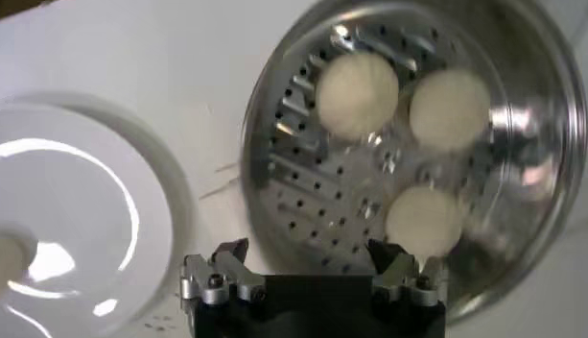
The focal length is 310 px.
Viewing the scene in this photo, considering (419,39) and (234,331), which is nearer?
(234,331)

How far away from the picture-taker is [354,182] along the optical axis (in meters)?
0.324

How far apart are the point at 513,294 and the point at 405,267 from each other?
538 mm

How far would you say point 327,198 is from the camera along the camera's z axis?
12.74 inches

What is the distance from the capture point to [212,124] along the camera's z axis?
42.9 cm

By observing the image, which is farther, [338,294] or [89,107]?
[89,107]

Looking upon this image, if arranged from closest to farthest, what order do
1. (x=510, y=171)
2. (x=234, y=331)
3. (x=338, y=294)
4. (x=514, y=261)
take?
(x=234, y=331) → (x=338, y=294) → (x=514, y=261) → (x=510, y=171)

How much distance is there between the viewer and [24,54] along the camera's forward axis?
382 mm

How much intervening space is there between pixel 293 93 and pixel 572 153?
0.828 ft

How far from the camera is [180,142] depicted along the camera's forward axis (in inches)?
16.83

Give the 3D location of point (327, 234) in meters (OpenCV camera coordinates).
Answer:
(0.035, 0.069, 0.331)

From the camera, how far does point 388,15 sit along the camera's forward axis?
0.292 meters

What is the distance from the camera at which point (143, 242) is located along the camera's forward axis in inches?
17.12

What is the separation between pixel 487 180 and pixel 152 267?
17.25 inches

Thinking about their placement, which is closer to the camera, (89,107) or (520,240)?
(520,240)

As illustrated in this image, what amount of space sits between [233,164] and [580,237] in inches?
24.37

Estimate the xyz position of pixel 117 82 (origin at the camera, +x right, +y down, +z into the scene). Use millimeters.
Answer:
(-227, -112, 403)

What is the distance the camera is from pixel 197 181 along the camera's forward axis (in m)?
0.440

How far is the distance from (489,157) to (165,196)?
15.41 inches

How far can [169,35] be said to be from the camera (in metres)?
0.402

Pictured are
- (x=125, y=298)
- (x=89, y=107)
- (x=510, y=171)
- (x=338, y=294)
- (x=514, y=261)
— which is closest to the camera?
(x=338, y=294)

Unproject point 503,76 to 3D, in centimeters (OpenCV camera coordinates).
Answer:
(20.9, -9.3, 31.2)

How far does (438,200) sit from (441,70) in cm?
12.7
